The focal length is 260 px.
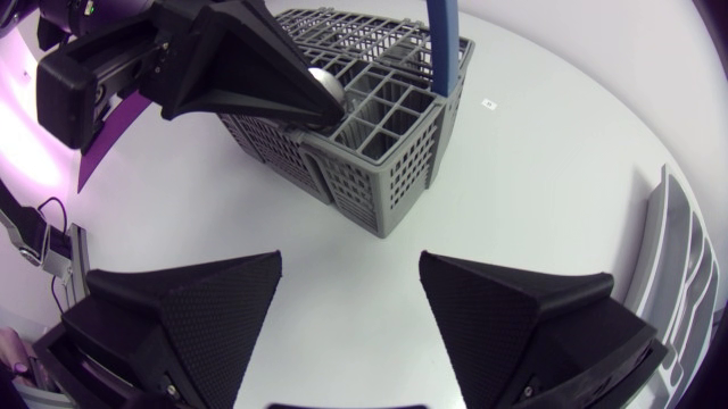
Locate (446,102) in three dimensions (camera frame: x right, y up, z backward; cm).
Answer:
(5.4, 5.1, -13.7)

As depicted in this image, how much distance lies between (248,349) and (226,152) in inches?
11.27

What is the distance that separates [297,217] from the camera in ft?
0.81

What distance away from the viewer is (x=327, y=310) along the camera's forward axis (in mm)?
203

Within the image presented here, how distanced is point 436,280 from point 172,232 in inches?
12.23

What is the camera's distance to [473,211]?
0.22 meters

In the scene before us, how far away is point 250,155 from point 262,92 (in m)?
0.20

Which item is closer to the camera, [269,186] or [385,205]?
[385,205]

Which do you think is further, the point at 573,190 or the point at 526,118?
the point at 526,118

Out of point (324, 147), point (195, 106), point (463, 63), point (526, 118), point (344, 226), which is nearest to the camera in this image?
point (195, 106)

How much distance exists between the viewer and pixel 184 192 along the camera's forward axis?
0.29 m

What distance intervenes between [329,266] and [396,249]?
0.06m

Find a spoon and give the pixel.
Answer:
(323,80)

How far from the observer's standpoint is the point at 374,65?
0.16 meters

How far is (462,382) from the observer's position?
65 millimetres

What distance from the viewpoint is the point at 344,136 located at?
0.14m

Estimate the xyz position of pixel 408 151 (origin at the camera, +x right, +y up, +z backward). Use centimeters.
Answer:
(3.0, 2.2, -13.8)

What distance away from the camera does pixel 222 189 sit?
280 mm
